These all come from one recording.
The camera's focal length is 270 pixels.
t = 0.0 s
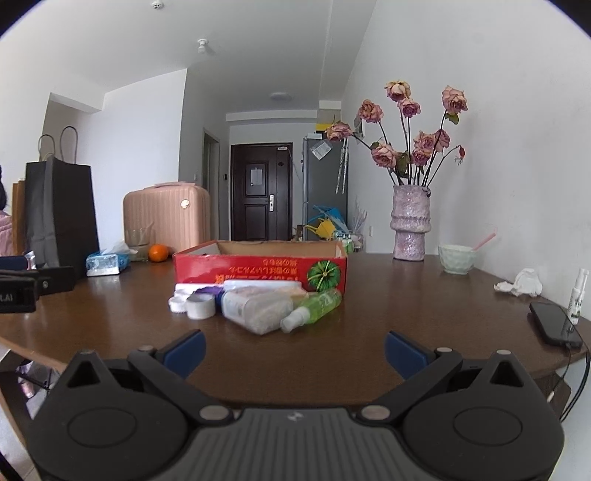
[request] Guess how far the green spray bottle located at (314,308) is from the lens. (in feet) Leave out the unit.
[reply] 1
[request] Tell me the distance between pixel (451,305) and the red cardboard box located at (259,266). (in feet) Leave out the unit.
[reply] 1
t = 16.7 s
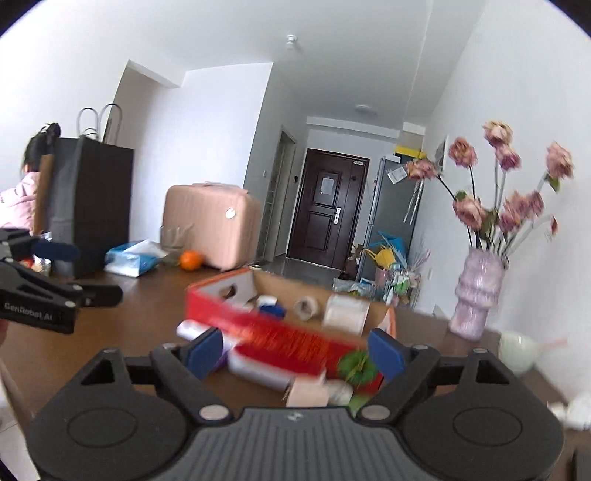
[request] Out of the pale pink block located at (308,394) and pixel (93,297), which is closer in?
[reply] pixel (93,297)
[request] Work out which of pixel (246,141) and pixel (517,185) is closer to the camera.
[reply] pixel (517,185)
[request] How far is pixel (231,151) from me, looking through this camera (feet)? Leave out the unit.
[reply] 9
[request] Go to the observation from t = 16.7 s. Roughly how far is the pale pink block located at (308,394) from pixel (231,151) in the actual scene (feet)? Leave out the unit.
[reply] 10
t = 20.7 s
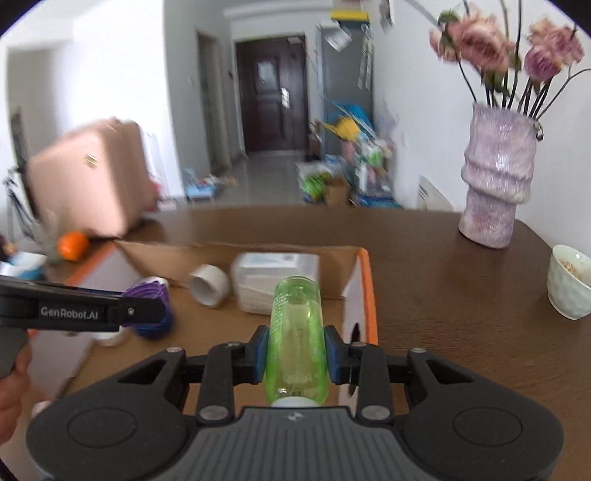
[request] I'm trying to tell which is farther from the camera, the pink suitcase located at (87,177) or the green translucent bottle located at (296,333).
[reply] pink suitcase
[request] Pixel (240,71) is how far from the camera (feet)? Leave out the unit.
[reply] 12
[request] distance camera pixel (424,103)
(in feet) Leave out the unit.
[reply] 4
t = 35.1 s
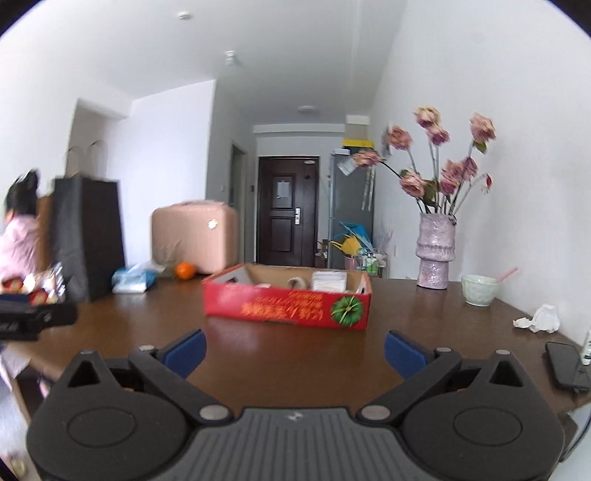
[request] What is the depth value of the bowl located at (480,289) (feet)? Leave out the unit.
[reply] 2
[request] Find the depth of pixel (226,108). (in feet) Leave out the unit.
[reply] 10
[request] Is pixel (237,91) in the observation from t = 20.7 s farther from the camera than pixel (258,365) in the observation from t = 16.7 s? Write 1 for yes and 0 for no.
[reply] 1
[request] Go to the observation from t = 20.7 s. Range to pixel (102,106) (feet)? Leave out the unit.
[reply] 6
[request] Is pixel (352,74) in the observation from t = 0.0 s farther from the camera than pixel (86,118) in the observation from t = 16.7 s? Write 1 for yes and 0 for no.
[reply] 1
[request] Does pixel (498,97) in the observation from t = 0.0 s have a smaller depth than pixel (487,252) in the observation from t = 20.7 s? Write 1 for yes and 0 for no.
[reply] 0
